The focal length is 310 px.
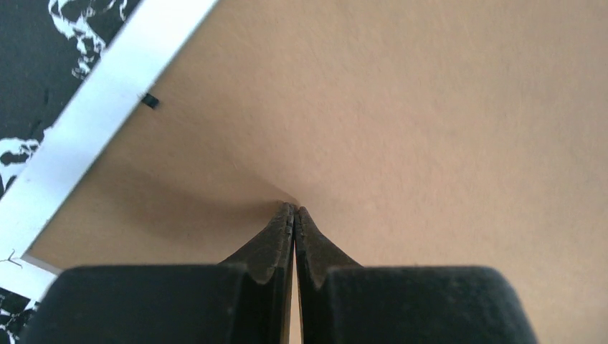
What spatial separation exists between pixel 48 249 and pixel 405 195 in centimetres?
18.4

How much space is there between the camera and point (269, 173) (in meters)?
0.155

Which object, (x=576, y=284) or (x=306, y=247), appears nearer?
(x=306, y=247)

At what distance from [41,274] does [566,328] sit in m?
0.345

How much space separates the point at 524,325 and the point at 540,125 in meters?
0.182

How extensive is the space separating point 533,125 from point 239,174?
16.1 cm

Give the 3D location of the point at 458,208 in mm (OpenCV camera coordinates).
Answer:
(92, 19, 178)

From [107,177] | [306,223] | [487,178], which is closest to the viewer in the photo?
[306,223]

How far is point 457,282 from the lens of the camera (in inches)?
1.29

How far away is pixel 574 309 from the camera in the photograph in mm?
223

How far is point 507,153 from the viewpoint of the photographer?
0.171 metres

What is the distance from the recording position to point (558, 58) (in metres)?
0.156

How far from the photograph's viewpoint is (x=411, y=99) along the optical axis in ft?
0.500

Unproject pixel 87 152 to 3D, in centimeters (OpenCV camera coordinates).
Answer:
(-9.5, -1.0, 13.9)

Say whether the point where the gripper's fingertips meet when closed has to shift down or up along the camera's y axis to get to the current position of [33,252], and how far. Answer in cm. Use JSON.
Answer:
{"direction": "down", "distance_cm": 2.0}

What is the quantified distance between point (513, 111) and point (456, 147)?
3.5 centimetres

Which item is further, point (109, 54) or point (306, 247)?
point (109, 54)

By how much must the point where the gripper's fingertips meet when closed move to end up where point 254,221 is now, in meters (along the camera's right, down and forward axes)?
(-0.021, 0.007, 0.014)

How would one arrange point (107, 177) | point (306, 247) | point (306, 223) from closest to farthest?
point (306, 247) < point (306, 223) < point (107, 177)

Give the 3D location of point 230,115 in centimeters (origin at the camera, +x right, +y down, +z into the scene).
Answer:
(-3.1, -2.7, 14.3)

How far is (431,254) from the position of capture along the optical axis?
0.187 meters

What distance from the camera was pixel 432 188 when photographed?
0.557 ft

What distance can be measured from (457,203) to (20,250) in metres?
0.229

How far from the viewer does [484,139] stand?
16.5cm

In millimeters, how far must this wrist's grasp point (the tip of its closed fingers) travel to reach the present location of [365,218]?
45

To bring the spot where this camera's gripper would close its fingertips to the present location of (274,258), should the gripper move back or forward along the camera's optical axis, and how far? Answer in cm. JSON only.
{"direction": "back", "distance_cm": 6.5}

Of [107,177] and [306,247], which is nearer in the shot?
[306,247]
